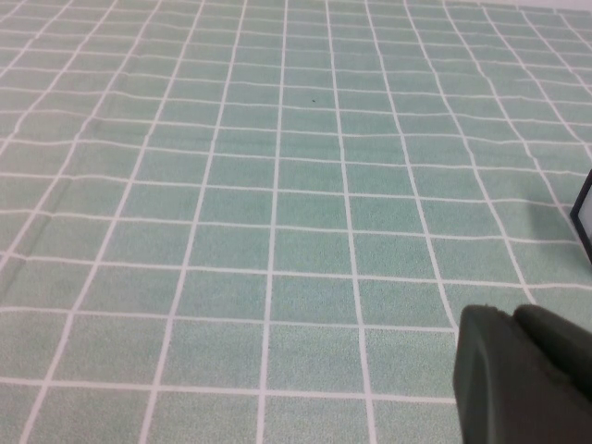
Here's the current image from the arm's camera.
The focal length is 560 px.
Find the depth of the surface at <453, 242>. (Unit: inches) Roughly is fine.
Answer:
14 inches
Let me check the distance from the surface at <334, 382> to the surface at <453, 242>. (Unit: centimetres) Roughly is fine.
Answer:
13 centimetres
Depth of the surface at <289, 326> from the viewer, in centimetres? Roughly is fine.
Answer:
29 centimetres
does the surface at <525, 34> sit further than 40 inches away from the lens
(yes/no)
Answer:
no
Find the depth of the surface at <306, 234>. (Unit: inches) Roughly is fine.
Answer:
14 inches
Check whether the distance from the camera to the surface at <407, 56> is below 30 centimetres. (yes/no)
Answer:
no
